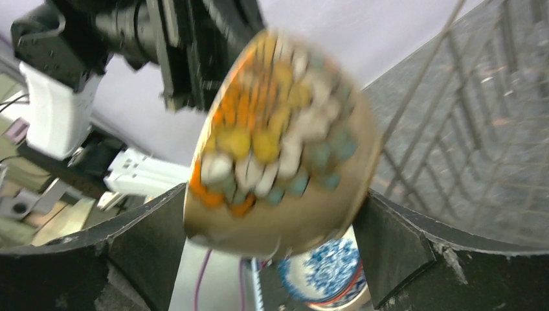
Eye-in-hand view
What is the current distance between the fingertips and the bowl near (289, 151)?
about 2.2in
Is the gap between the fingertips and the dish rack near (462, 115) smaller than 7.6in? (Y/N)
N
